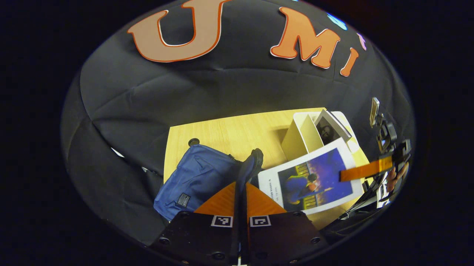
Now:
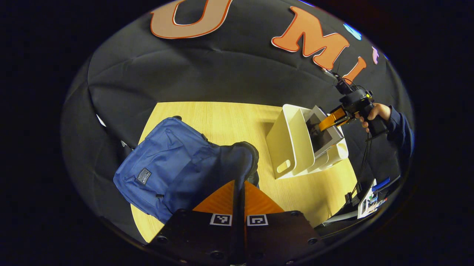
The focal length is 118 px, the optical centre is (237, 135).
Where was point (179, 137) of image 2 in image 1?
[209, 161]
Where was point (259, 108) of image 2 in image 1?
[269, 116]
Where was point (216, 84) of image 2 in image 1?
[224, 101]
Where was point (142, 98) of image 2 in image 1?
[154, 126]
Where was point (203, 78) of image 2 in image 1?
[211, 98]
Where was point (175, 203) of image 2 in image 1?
hidden
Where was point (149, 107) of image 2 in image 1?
[163, 132]
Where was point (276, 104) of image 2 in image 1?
[284, 109]
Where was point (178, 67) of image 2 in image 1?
[184, 91]
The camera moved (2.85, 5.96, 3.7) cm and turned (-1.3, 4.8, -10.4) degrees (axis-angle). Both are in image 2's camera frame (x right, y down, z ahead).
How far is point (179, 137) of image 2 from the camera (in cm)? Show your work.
In image 1: (209, 161)
Lens distortion: small
Without the rotation = (209, 161) rotated by (1.3, -4.8, 10.4) degrees = (194, 152)
Disparity in x = 194 - 179 = 15 px
Pixels from centre = 194 - 237 = -43 px
Depth = (focal length × move right - pixels from centre × move ahead) / disparity = (118 × 2.85 - (-43) × 3.7) / 15 = (336.3 - (-159.1)) / 15 = 495.4 / 15 = 33.0 cm
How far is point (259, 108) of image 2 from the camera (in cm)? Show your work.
In image 1: (269, 116)
Lens distortion: too large to triangulate
Estimated depth ≈ 64.1 cm
